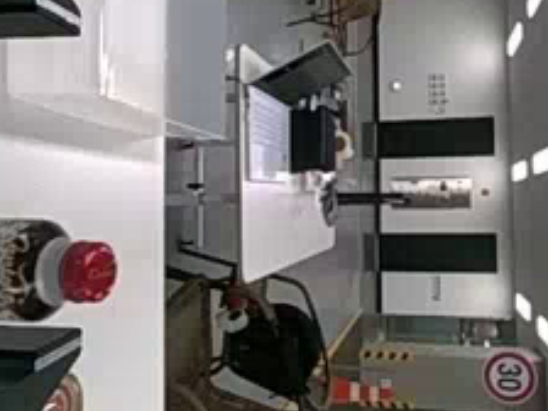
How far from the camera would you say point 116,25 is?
1.976 ft

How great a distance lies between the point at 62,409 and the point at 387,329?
6883mm

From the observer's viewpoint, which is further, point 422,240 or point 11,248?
point 422,240

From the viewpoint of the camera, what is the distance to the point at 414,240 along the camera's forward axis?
684.2 cm

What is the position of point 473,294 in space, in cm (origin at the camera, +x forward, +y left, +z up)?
(674.7, -258.8, -115.7)

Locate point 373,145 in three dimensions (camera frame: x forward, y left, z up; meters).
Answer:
(6.856, -1.307, 0.787)

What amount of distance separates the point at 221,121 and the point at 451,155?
644.4 centimetres

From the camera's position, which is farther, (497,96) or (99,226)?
(497,96)

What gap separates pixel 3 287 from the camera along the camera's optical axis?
12.74 inches

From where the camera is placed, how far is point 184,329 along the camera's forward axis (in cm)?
160.5

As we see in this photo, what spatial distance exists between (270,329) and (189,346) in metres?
0.293

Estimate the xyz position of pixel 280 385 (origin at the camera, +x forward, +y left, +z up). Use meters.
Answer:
(1.818, -0.025, -0.603)

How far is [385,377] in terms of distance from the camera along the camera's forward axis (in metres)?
5.278

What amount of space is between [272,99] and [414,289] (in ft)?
19.275

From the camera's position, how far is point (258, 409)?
1734 mm

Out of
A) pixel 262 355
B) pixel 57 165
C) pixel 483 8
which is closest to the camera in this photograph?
pixel 57 165

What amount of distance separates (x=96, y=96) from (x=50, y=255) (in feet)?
0.497

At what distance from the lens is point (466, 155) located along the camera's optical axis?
21.662 feet

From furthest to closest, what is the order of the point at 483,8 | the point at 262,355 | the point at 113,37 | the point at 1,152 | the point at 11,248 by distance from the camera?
1. the point at 483,8
2. the point at 262,355
3. the point at 113,37
4. the point at 1,152
5. the point at 11,248

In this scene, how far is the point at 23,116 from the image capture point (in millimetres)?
467

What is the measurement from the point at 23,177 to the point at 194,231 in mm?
2260

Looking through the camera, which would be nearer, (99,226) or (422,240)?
(99,226)

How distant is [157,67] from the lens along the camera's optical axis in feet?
2.242
